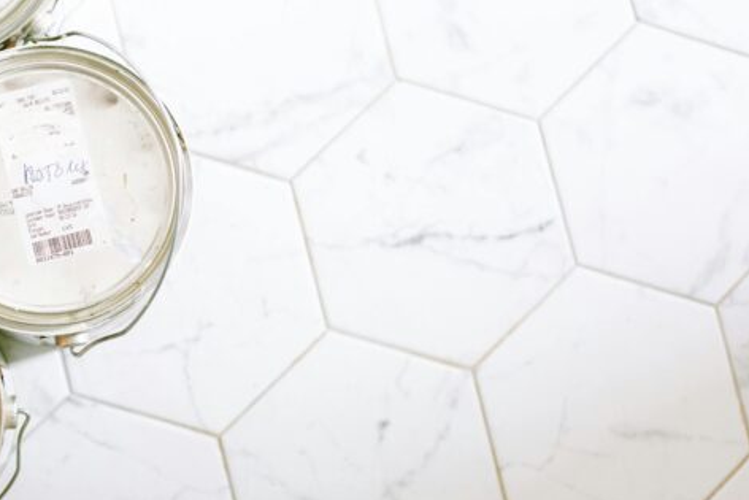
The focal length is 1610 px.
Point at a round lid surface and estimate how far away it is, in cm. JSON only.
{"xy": [43, 186], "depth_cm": 93.6}
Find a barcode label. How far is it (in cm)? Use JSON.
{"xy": [48, 170], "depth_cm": 93.9}
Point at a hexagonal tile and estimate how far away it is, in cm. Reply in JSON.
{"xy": [613, 410], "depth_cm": 114.7}
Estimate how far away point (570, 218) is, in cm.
115.9
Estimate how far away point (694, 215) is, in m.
1.170
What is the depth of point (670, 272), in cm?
116.2
